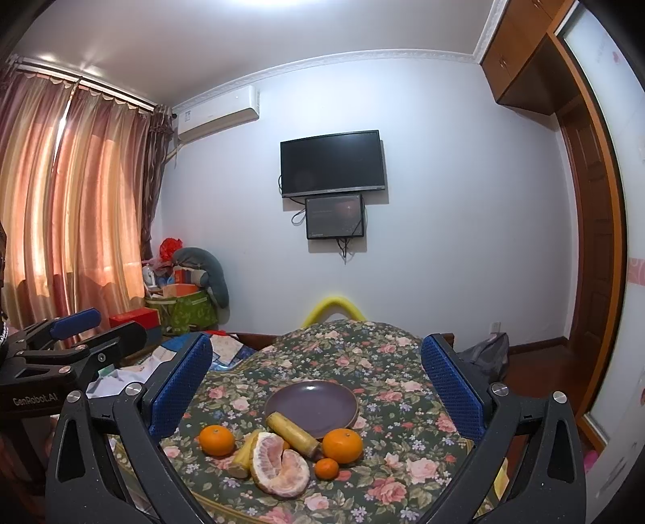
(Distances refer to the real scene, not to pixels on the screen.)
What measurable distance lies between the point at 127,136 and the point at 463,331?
326.6 centimetres

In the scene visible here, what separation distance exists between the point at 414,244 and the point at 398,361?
1.096m

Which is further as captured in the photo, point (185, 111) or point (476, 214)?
point (185, 111)

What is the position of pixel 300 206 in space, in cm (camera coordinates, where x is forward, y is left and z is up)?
(177.8, 10.2, 44.5)

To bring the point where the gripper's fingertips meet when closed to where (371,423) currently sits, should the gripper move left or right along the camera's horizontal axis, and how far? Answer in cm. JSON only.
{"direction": "right", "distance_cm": 11.1}

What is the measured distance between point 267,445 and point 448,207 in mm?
1707

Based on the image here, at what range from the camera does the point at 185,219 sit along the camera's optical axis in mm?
2052

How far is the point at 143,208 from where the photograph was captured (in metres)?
1.852

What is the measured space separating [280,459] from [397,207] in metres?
1.610

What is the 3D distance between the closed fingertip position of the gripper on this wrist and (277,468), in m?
0.314

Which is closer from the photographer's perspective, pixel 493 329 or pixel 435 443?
pixel 435 443

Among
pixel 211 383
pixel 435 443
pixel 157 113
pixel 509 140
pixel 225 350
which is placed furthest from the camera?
pixel 157 113

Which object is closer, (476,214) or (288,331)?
(476,214)

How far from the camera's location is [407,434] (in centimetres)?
37.4

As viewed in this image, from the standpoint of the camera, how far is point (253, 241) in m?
1.895

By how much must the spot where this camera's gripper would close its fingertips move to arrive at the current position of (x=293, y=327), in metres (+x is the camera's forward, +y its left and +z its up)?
(1.753, 0.168, -0.425)

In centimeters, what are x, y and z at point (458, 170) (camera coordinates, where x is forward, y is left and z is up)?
(146.7, -101.6, 68.9)

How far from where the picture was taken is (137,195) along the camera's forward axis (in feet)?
5.664

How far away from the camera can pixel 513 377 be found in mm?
1194

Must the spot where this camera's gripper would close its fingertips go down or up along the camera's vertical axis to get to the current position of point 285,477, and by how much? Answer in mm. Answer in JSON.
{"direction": "down", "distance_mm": 267}

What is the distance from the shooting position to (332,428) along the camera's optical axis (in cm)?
40.7

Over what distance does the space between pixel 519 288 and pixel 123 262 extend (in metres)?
3.042

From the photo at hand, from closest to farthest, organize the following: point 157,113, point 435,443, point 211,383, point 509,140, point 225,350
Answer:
point 435,443, point 211,383, point 225,350, point 509,140, point 157,113

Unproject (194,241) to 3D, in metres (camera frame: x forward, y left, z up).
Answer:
(2.040, 1.069, 0.230)

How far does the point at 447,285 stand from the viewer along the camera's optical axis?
157.7 cm

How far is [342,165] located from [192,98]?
1.780 m

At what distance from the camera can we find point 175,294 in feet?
5.301
